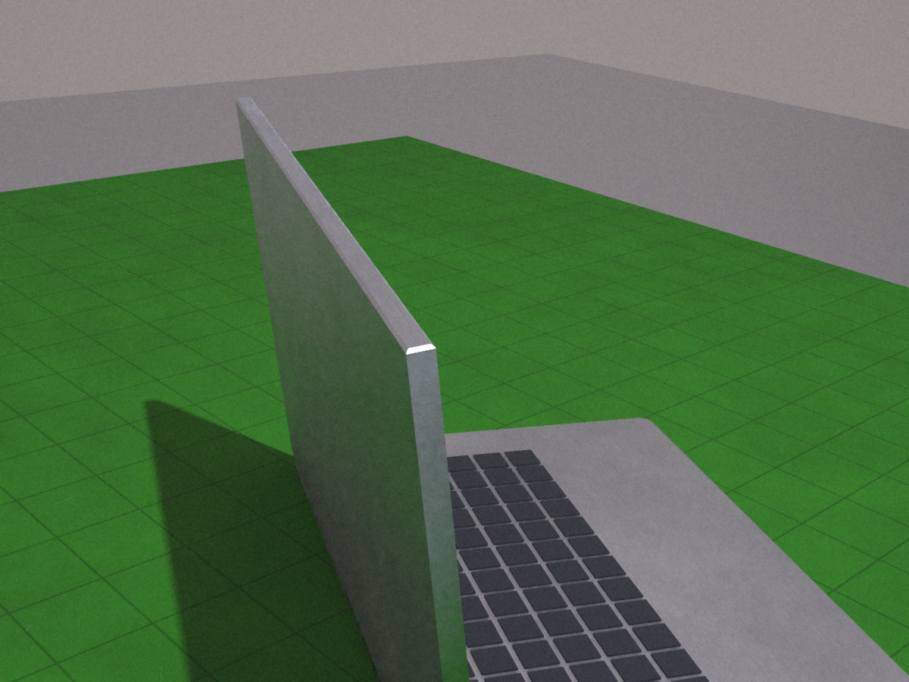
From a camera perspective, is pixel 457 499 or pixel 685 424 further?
pixel 685 424

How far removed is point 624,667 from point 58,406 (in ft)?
1.305

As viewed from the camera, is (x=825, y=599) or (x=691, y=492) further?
(x=691, y=492)

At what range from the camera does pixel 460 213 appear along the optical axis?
1180mm

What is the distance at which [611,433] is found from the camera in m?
0.715

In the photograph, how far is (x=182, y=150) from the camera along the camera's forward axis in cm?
396.5

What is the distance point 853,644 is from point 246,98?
383mm

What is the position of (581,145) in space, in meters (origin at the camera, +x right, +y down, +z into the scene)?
(0.469, -0.720, 4.411)

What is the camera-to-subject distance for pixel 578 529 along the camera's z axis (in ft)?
1.994

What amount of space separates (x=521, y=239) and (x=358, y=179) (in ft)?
0.798

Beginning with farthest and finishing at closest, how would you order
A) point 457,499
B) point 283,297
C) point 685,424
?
point 685,424 > point 457,499 > point 283,297

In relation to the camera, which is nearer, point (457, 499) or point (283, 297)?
point (283, 297)

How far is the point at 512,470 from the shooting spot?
2.170ft

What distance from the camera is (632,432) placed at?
2.358 ft

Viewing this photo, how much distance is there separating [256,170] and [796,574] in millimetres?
326

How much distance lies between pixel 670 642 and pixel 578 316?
43.5cm

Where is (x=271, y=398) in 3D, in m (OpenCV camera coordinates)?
(-0.116, 0.037, 0.758)

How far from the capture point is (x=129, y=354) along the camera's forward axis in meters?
0.809

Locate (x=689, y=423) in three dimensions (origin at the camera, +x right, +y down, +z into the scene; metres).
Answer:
(0.150, 0.053, 0.763)

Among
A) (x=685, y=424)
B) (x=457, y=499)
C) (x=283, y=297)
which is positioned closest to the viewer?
(x=283, y=297)

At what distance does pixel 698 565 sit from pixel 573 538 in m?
0.062

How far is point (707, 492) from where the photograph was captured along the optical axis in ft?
2.149

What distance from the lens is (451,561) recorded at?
0.336 metres
